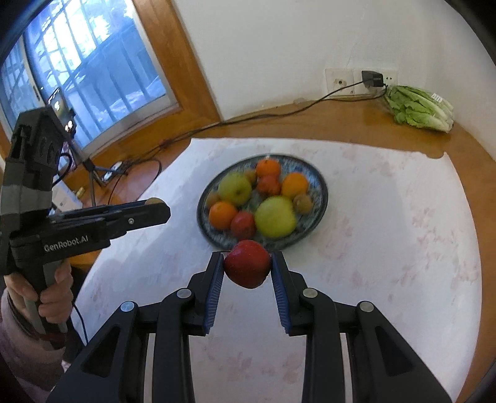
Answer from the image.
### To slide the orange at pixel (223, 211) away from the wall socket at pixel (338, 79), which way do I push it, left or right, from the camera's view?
left

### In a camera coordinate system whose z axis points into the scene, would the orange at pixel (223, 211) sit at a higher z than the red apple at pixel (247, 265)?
yes

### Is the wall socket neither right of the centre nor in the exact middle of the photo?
no

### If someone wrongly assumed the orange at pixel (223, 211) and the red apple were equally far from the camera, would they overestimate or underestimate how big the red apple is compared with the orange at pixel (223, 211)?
overestimate

